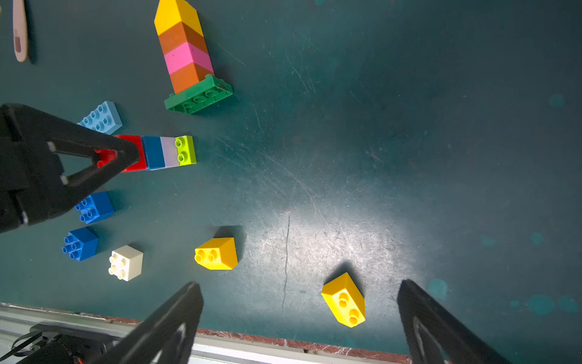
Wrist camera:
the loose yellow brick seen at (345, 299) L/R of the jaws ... Right
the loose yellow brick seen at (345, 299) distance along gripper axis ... 59 millimeters
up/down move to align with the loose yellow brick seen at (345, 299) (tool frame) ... 87 millimeters down
